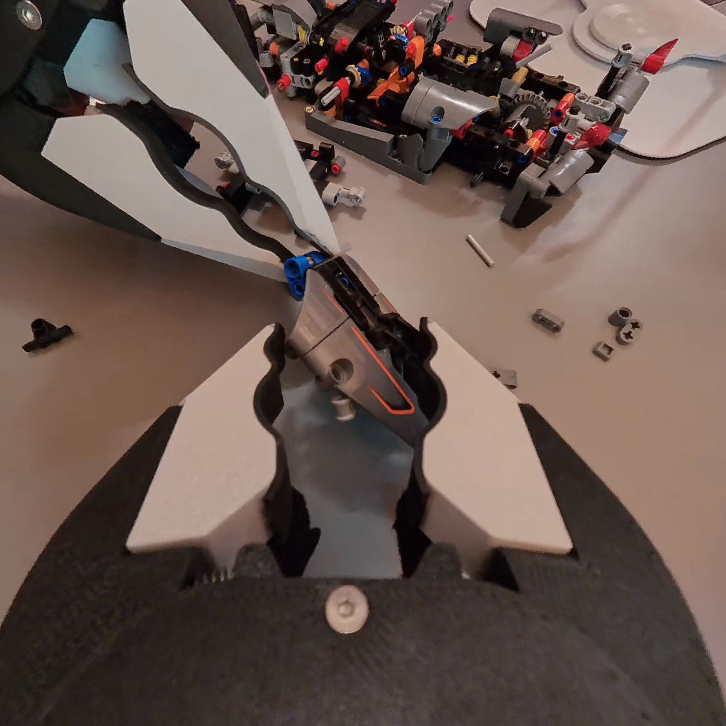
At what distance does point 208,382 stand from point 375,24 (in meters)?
0.276

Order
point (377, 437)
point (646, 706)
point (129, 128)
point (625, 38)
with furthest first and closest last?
point (625, 38) → point (377, 437) → point (129, 128) → point (646, 706)

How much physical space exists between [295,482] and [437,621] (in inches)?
4.90

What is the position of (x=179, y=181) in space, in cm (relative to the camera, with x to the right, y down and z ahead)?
(-6.8, -6.7, 13.1)

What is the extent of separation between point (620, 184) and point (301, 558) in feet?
0.927

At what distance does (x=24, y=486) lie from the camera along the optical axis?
0.539 ft

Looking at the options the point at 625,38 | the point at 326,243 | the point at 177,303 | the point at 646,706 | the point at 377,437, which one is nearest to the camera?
the point at 646,706

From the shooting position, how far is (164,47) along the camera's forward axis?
107 millimetres

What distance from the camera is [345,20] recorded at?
0.235 m

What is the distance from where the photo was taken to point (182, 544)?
0.060 metres

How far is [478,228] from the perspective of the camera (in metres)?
0.221

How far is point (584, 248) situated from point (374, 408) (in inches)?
6.77

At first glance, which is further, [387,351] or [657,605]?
[387,351]

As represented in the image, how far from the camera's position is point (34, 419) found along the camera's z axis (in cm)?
17.6

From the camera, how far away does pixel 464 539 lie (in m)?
0.067

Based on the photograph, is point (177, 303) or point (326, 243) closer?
point (326, 243)

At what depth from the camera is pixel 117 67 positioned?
12.0cm

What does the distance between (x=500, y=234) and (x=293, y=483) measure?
0.183 m

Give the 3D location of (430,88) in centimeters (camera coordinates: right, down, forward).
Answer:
(3.7, -15.2, 20.0)

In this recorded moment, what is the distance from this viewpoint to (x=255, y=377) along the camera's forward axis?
0.099 meters

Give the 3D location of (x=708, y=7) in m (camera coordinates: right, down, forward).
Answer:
(0.278, -0.286, 0.298)
